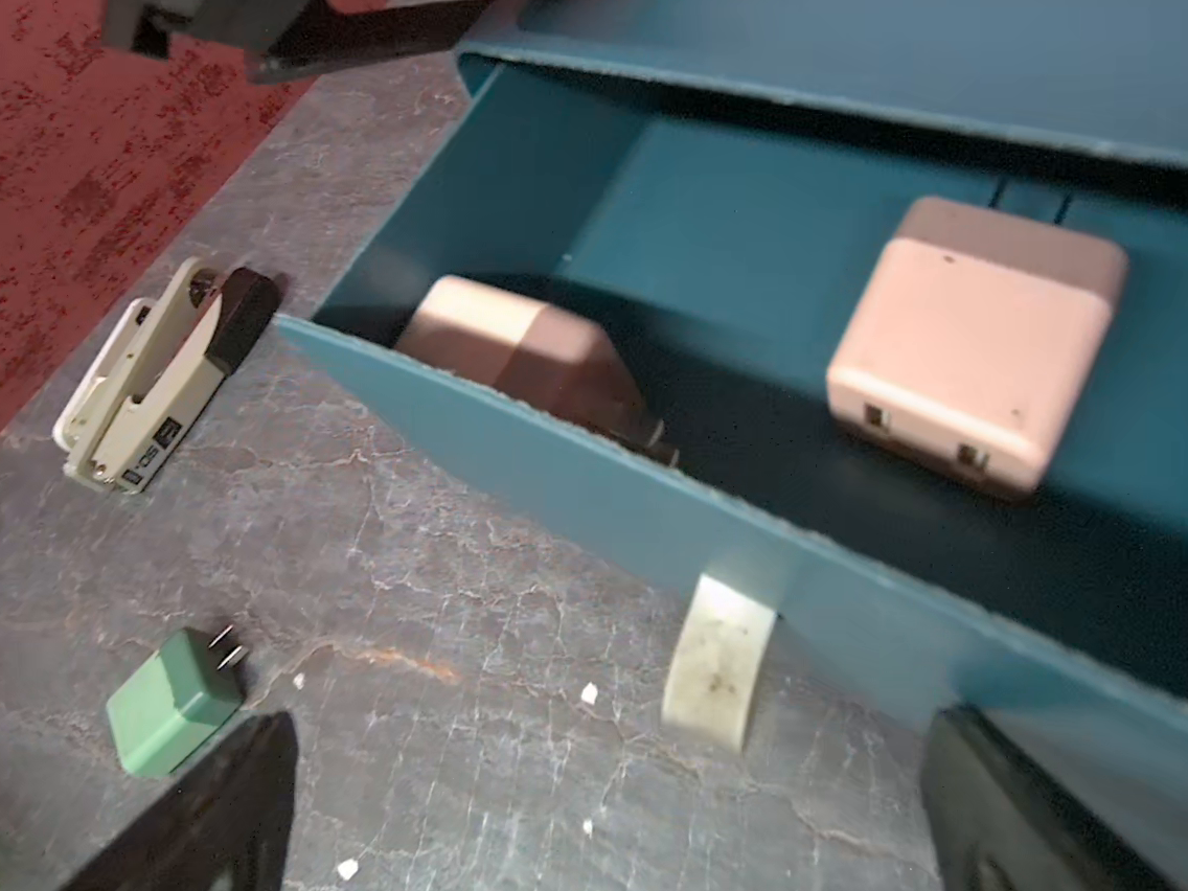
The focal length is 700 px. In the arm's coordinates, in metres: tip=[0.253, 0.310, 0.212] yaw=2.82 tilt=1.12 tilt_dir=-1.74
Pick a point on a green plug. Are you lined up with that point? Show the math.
Green plug: pixel (176, 700)
Where the gripper would land if lowered vertically: (771, 849)
Gap right in the picture ≈ -0.251 m
Gap up in the picture ≈ 0.052 m
Picture right, in the arm's axes = (cos(yaw), sin(yaw)) = (cos(2.82), sin(2.82)) = (-0.949, 0.316)
Picture up, in the arm's axes = (-sin(yaw), cos(yaw)) = (-0.316, -0.949)
Move = gap right × picture right + gap up × picture up = -0.251 × (-0.949, 0.316) + 0.052 × (-0.316, -0.949) = (0.222, -0.129) m
Goal = tip + move = (0.253, 0.310) + (0.222, -0.129) = (0.475, 0.181) m
Distance to move = √(0.222² + (-0.129)²) = 0.257 m
Lined up (within 0.02 m)? 0.257 ≥ 0.02, so no
